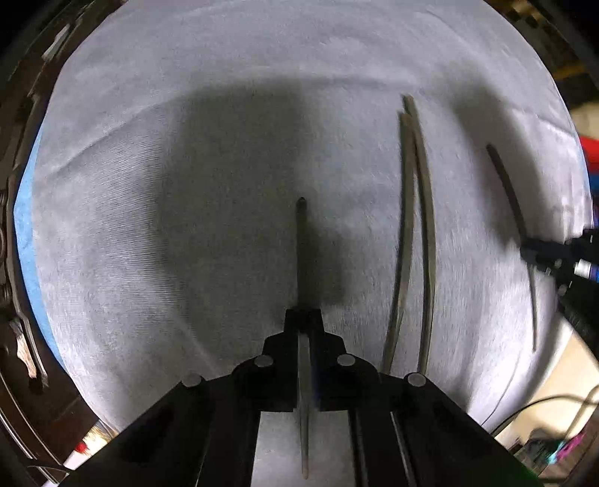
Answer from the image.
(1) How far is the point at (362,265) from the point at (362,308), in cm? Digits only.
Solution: 2.9
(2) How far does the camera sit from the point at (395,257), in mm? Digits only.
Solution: 146
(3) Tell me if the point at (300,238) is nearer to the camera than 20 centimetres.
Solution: Yes
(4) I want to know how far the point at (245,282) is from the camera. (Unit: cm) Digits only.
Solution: 14.4
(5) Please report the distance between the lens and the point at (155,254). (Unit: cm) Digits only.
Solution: 13.9
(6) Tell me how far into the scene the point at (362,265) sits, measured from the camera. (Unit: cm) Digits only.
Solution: 14.6
